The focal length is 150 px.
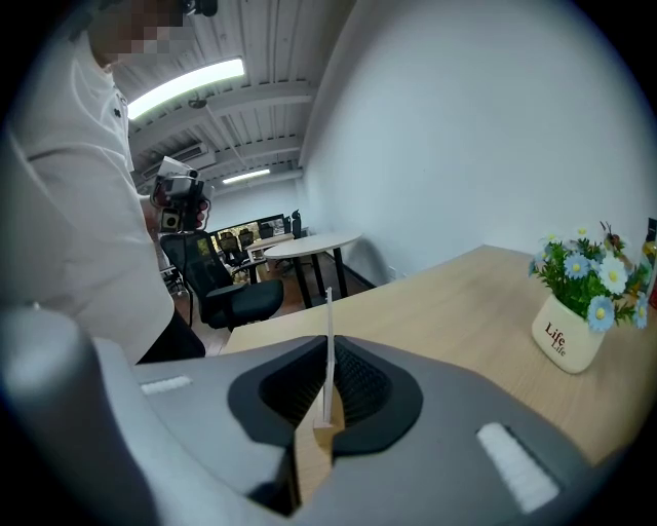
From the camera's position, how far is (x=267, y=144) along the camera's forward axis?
3.189 metres

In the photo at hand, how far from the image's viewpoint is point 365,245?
1805 mm

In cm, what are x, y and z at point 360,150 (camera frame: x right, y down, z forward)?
(30.1, -107.6, 132.2)

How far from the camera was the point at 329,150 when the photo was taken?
80.35 inches

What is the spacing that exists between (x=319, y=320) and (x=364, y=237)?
157.0 cm

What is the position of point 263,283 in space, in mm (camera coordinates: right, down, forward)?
(-579, 198, 1274)

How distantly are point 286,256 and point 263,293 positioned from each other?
32.8 cm

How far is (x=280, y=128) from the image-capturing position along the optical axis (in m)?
2.823

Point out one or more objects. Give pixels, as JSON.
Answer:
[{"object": "card stand", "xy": [323, 344]}]

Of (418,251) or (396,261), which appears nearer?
(418,251)

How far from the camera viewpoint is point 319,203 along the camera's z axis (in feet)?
11.157

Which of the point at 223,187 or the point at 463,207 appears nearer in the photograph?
the point at 463,207

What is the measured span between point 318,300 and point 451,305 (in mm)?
1784

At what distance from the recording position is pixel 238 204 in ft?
15.223

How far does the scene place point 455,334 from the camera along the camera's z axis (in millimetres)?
207

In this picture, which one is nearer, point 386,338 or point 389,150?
point 386,338

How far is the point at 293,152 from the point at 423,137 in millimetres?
4733

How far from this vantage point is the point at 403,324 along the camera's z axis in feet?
0.877
